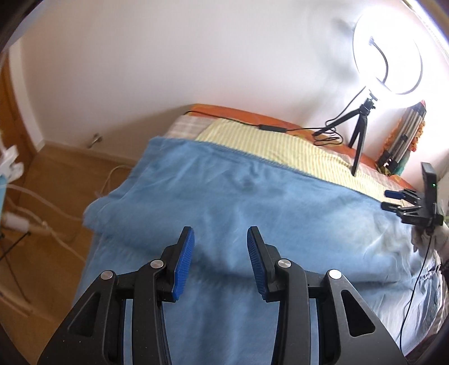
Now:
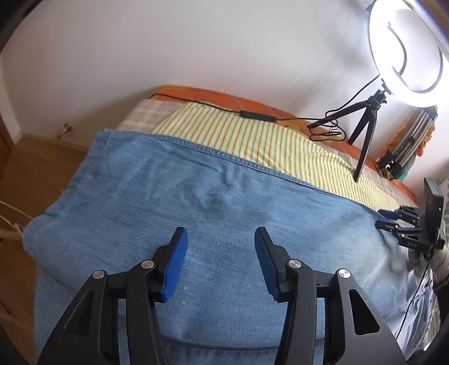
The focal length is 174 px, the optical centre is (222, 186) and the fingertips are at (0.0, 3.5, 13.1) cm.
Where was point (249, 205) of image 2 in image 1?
[271, 186]
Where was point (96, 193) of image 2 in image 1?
[158, 179]
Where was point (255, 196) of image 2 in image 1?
[274, 181]
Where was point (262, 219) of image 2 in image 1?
[281, 194]
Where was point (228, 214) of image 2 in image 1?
[257, 190]
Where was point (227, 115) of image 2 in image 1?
[249, 128]
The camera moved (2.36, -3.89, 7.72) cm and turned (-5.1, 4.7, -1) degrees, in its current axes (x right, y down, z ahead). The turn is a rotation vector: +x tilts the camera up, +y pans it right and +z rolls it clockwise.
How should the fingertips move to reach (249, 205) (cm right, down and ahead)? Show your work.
Match in image 1: (271, 186)
Lens distortion: small
With the camera's turn undone = (271, 186) rotated by (5.1, -4.7, 1) degrees = (256, 171)
Parallax in y = 171 − 205 = -34 px
Pixels from centre = 171 − 186 = -15 px
Depth = (focal length × move down − pixels from centre × move ahead) / parallax = (174 × (-3.89) − (-15) × 7.72) / (-34) = (-676.86 − (-115.8)) / (-34) = -561.06 / (-34) = 16.5 cm
Right of the camera = (x − centre x) × depth / focal length = (249 − 222) × 16.5 / 174 = 2.6 cm
Down from the camera = (y − centre y) × depth / focal length = (205 − 186) × 16.5 / 174 = 1.8 cm
Offset = (right, down, depth) − fingertips = (2.6, 1.8, 16.5) − (0.0, 3.5, 13.1) = (2.6, -1.7, 3.4) cm
If I closed now, would that point be between the fingertips? no
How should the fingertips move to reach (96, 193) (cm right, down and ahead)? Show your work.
Match in image 1: (158, 179)
Lens distortion: too large to triangulate
Depth ≈ 14.4 cm
Right of the camera ≈ -13.0 cm
Down from the camera ≈ 0.7 cm
Offset = (right, down, depth) − fingertips = (-13.0, 0.7, 14.4) − (0.0, 3.5, 13.1) = (-13.0, -2.8, 1.3) cm
If I closed now, would that point be between the fingertips? no
